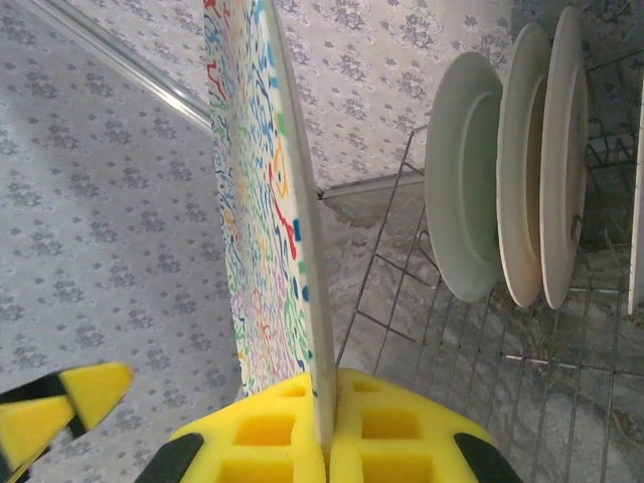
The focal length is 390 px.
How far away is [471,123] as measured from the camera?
0.348m

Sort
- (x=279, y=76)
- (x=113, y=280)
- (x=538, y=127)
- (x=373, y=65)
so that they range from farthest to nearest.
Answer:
(x=113, y=280) > (x=373, y=65) > (x=538, y=127) > (x=279, y=76)

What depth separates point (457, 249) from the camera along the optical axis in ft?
1.159

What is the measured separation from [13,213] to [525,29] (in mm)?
741

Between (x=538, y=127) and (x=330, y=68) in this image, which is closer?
(x=538, y=127)

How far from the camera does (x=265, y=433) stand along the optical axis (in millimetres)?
72

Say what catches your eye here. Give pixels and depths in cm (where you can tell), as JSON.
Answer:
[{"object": "mosaic plate", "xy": [267, 201]}, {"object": "rack", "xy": [423, 332], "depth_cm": 53.3}]

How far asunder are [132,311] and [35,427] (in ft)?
1.710

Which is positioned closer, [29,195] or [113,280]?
[29,195]

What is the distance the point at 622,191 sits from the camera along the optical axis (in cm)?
42.5

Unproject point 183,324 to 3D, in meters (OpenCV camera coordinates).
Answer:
(-0.280, 0.165, 0.785)

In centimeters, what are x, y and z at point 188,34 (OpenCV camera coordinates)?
(-21.0, -32.4, 60.9)

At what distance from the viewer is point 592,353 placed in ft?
1.235

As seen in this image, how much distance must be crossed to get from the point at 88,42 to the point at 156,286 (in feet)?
1.476

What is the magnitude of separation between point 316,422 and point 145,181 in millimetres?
774

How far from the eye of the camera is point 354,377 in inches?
3.36

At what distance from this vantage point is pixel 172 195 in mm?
777

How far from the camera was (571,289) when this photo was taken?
412 mm
